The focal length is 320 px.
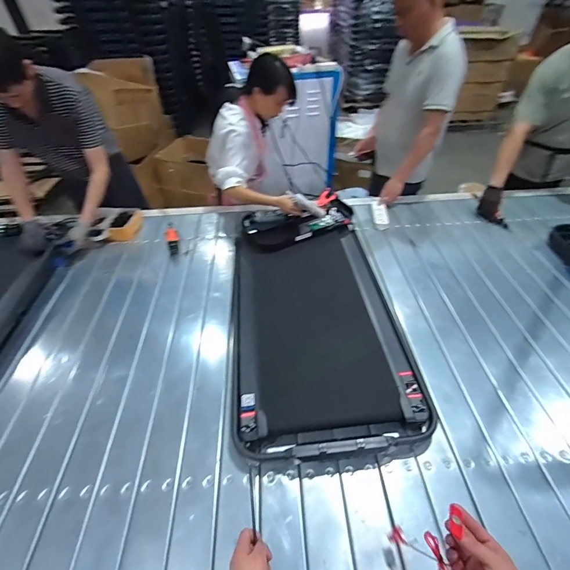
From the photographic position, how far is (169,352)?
1.144 metres

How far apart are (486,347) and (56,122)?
1.888 m

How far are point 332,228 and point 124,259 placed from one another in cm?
98.3

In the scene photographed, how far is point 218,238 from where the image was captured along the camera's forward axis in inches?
66.39

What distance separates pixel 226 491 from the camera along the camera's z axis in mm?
800

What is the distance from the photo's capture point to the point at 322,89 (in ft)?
6.675

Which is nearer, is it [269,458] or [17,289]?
[269,458]

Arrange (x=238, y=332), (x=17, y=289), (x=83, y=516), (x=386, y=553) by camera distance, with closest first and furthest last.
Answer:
(x=386, y=553) → (x=83, y=516) → (x=238, y=332) → (x=17, y=289)

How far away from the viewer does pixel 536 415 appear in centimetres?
92.4

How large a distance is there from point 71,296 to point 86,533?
98.4 cm

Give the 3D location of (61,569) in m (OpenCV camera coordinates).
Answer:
(-0.500, 0.637, 0.721)

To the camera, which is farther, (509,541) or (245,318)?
(245,318)

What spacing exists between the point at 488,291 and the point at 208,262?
1.216 meters

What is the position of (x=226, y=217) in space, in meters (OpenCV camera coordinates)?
(-0.324, -0.372, 1.786)

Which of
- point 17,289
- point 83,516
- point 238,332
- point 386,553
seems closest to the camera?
point 386,553

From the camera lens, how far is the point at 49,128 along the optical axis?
53.97 inches

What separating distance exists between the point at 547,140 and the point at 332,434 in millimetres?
1973

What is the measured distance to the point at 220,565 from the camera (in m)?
0.704

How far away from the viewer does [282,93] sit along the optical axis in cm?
135.7

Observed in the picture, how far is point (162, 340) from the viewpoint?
1.187m

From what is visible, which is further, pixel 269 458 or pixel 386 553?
pixel 269 458

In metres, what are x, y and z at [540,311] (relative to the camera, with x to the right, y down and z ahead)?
(0.970, 0.100, 1.223)

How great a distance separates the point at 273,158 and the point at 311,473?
1.832m
